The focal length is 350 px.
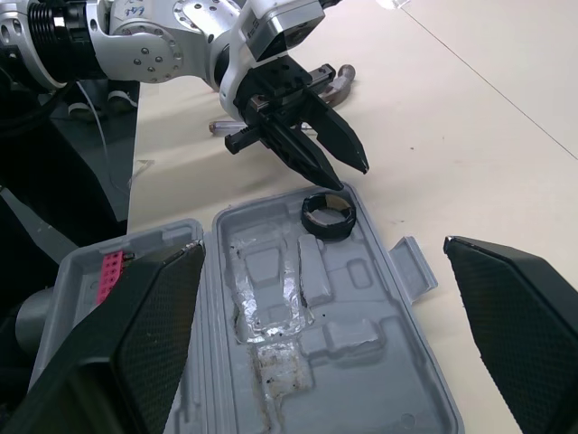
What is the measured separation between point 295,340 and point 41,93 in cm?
28.5

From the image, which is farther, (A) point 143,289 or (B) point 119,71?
(B) point 119,71

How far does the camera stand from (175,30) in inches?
10.16

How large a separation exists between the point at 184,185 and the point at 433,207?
231 mm

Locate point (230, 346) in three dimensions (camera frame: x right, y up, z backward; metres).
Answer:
(-0.039, -0.083, -0.228)

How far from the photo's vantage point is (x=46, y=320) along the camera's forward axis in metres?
0.247

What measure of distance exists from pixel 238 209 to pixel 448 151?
204 millimetres

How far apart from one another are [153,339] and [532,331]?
7.2cm

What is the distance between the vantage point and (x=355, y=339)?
0.221 meters

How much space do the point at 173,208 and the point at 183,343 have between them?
265 mm

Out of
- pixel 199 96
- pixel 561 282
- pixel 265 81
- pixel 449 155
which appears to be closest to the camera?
pixel 561 282

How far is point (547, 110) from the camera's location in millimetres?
354

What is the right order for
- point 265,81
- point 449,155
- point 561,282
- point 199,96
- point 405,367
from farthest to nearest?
point 199,96
point 449,155
point 265,81
point 405,367
point 561,282

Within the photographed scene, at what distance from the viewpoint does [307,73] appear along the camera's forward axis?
0.267 m

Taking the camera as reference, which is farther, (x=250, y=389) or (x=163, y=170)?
(x=163, y=170)

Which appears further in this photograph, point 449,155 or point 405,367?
point 449,155

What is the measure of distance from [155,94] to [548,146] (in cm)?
45.8

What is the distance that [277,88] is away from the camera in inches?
9.87

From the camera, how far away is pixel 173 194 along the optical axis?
1.127 feet

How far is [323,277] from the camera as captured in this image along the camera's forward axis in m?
0.250

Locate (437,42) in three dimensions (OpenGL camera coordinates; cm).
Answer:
(19.7, 23.6, -47.2)

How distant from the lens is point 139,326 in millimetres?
63

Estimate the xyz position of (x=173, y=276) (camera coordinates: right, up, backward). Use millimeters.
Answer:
(-26, -13, -79)
